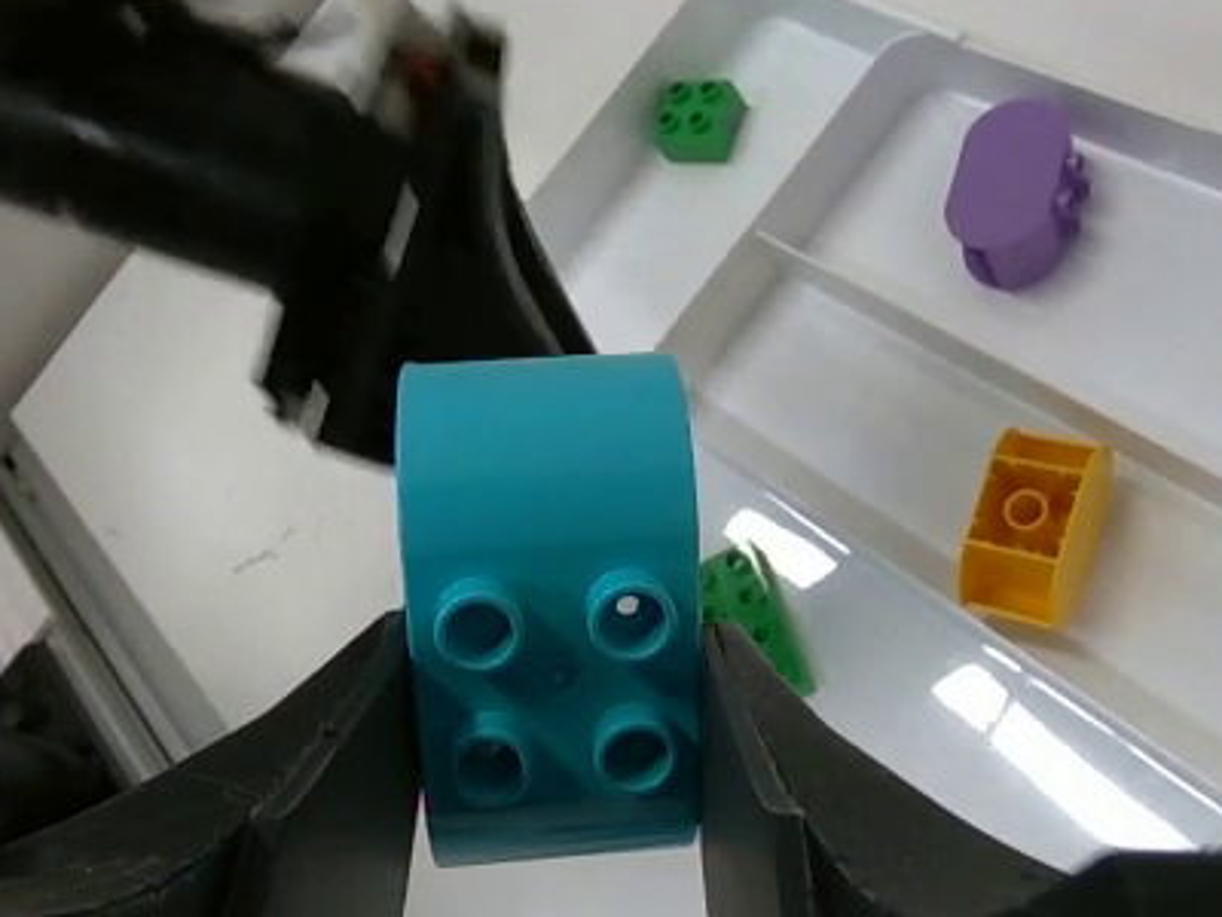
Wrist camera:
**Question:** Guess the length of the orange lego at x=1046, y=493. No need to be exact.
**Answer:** Along its longest axis, the orange lego at x=1046, y=493 measures 6 centimeters.

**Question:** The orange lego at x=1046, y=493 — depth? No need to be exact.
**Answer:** The z-distance from the camera to the orange lego at x=1046, y=493 is 39 centimeters.

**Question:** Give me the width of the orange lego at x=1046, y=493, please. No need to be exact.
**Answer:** Width-wise, the orange lego at x=1046, y=493 comes in at 4 centimeters.

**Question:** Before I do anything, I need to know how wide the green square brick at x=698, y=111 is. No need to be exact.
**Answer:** The true width of the green square brick at x=698, y=111 is 4 centimeters.

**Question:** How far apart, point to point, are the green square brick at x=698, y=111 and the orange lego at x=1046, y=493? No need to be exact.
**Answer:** The estimated distance from the orange lego at x=1046, y=493 to the green square brick at x=698, y=111 is 25 centimeters.

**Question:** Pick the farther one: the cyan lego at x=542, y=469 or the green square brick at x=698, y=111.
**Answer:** Given the cyan lego at x=542, y=469 and the green square brick at x=698, y=111, the farther one from the lens is the green square brick.

